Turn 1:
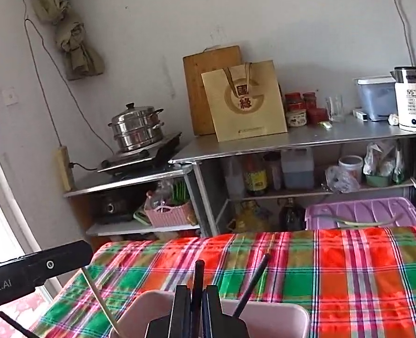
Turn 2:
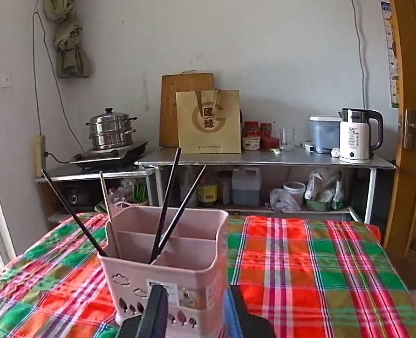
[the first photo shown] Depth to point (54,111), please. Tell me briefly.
Around 135.7 cm.
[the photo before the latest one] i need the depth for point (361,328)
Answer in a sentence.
It's roughly 26.6 cm from the lens.
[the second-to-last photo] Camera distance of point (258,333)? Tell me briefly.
19.3 cm from the camera.
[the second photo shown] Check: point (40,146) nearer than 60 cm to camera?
No.
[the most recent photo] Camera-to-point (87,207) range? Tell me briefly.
149.3 cm from the camera.
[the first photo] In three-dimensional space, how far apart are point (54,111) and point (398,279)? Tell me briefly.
Close to 157.2 cm.
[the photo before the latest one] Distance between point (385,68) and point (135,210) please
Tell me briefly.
approx 147.5 cm
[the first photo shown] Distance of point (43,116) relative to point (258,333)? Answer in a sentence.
I get 146.8 cm.
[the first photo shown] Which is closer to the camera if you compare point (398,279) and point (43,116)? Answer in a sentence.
Point (398,279) is in front.
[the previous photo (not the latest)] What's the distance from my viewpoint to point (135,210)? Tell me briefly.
Around 141.0 cm.
